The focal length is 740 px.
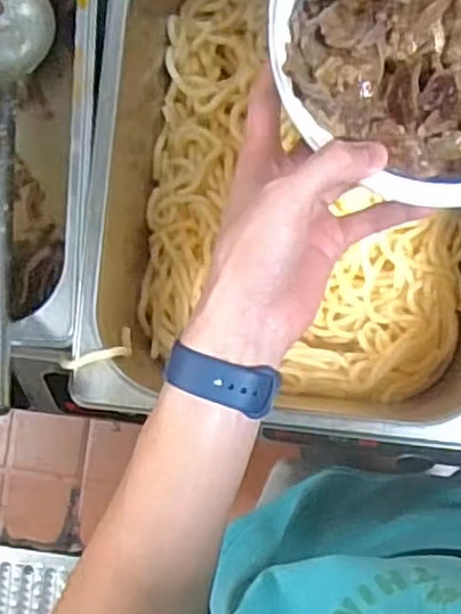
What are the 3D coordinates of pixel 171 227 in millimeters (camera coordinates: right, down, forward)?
(-41, -55, 530)

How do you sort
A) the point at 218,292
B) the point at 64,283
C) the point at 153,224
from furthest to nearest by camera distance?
the point at 153,224, the point at 64,283, the point at 218,292

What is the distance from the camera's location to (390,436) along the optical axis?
427mm

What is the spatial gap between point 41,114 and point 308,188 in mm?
348

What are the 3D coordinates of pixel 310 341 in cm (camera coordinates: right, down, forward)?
(5.9, 2.7, 54.5)

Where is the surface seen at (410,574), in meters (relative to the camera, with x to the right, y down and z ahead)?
(0.083, 0.124, 0.332)

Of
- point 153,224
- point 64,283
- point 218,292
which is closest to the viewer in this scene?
point 218,292

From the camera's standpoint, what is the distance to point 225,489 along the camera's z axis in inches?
14.99

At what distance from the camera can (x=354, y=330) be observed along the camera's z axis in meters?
0.537

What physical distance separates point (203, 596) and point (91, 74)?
1.027 feet

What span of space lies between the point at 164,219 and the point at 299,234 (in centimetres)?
19.3

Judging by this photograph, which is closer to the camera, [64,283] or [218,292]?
[218,292]

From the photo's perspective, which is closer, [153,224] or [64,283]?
[64,283]

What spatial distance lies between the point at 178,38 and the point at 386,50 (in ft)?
0.687

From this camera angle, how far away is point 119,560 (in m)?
0.364

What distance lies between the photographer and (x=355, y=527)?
46.7cm

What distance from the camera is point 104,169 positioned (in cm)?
45.5

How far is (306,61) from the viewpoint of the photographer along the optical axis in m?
0.376

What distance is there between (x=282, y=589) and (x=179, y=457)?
8.5cm

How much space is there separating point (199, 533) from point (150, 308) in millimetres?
196

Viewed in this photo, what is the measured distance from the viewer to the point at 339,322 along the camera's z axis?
1.767 ft

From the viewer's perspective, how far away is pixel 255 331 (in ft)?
1.217

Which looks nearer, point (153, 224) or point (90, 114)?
point (90, 114)
